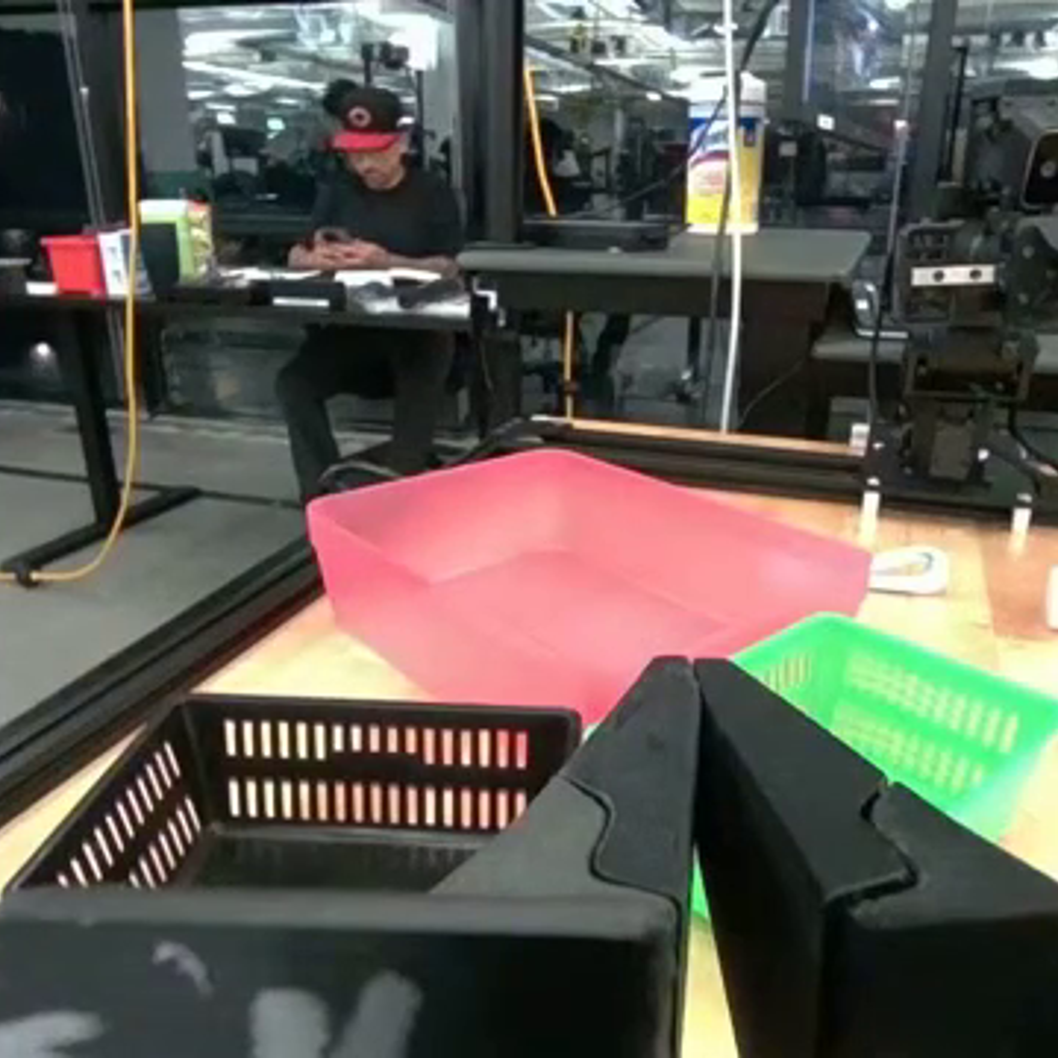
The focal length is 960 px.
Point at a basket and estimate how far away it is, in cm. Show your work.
Pixel: (953, 730)
Edges: (780, 632), (1030, 774)
Apparent size = √((1030 − 780)² + (774 − 632)²) = 288 px
Actual size ≈ 11.2 cm
Distance from the camera = focal length × actual size / apparent size = 960 × 11.2 / 288 = 37.3 cm
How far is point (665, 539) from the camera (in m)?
0.563
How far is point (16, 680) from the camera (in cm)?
206.6
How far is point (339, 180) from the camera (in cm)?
261.7
